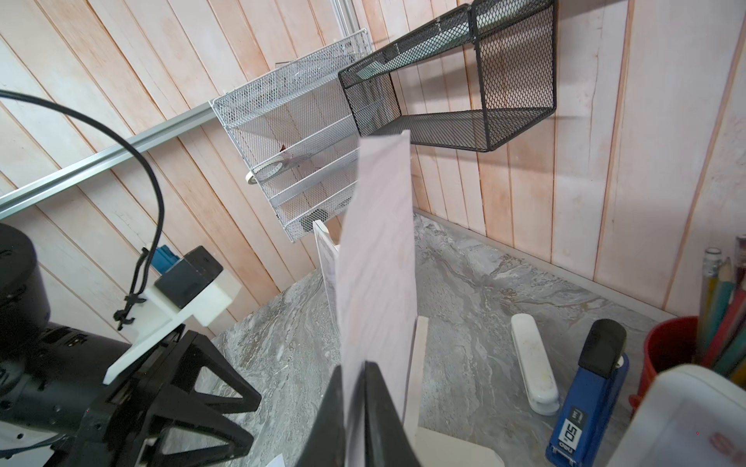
The lateral and vertical move bringing the gripper in line with the blue stapler seen at 585,398 is 9.0 inches to the right and 6.7 inches down.
The gripper's remaining advance to be level with the blue stapler seen at 585,398 is 4.1 inches.
In the photo, the white stapler seen at 532,364 is found to the right of the gripper.
The distance from the fingertips to the red pencil cup seen at 665,351 is 12.2 inches.
